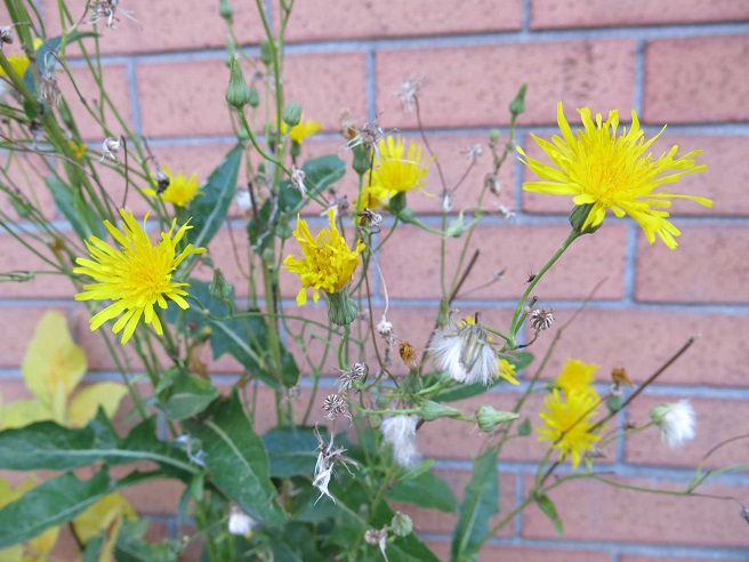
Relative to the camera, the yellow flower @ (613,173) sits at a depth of 0.23 metres.
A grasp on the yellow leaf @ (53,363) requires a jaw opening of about 0.03 metres.
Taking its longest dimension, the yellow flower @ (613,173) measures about 0.05 metres.
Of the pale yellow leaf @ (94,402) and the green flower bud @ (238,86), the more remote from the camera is the pale yellow leaf.
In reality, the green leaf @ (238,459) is 0.02 metres wide.
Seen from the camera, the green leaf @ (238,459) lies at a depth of 0.28 metres.
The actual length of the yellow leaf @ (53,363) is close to 0.05 metres.
